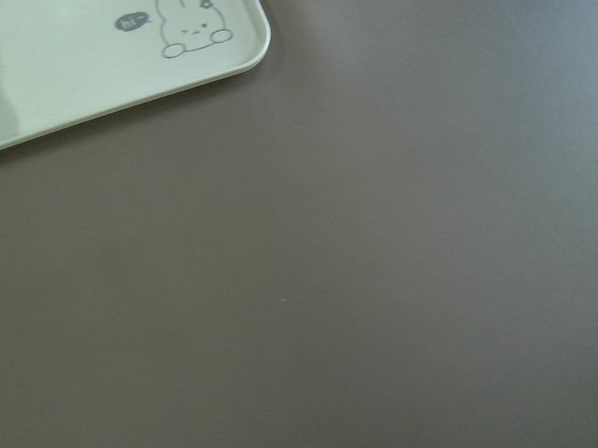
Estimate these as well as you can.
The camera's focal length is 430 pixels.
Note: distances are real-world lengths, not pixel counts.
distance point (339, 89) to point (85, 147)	20.5cm
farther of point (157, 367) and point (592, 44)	Point (592, 44)
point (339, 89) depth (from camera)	35.2cm
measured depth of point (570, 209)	33.8cm
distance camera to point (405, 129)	34.7cm
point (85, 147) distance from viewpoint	33.5cm
